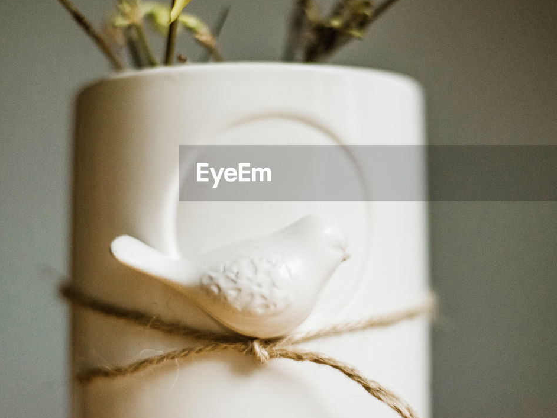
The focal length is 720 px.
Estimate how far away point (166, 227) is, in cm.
21.5
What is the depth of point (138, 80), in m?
0.220
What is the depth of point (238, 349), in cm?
20.6
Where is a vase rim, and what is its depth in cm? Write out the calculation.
Location: (246, 66)
Endpoints: (83, 86), (410, 77)
Span in pixels = sqrt((410 - 83)^2 + (86 - 77)^2) = 327 px
Real span ≈ 9.8 cm
Distance from the camera = focal length * real span / span in pixels = 720 * 9.8 / 327 = 21.6 cm
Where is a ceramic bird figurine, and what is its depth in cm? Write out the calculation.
Location: (251, 276)
Endpoints: (122, 262), (346, 257)
Span in pixels = sqrt((346 - 122)^2 + (262 - 257)^2) = 224 px
Real span ≈ 6.2 cm
Distance from the camera = focal length * real span / span in pixels = 720 * 6.2 / 224 = 19.9 cm
